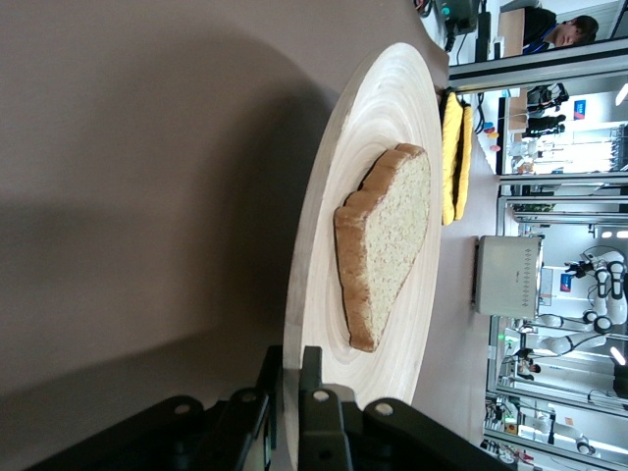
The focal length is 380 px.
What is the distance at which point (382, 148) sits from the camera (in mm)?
284

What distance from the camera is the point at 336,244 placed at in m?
0.239

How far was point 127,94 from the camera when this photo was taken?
156mm

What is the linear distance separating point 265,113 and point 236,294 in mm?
112

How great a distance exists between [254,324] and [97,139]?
0.134 meters

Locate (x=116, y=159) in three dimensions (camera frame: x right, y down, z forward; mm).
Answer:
(-81, -32, 153)

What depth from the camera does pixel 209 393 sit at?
201mm

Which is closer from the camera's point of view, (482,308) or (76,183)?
(76,183)

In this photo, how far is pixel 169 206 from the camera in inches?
6.94

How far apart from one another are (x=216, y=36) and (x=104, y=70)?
0.071 meters

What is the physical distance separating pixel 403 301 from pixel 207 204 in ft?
0.759

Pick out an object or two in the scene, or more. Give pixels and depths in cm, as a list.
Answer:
- toast [387,246]: 26.6 cm
- plate [392,118]: 28.3 cm

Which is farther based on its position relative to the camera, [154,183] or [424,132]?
[424,132]

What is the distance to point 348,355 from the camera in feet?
0.914

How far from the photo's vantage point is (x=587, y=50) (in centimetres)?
62.0

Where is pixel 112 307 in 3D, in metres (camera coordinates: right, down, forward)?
(-0.083, 0.028, 0.154)

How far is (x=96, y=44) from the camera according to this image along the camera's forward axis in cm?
14.4

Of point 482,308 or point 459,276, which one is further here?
point 482,308
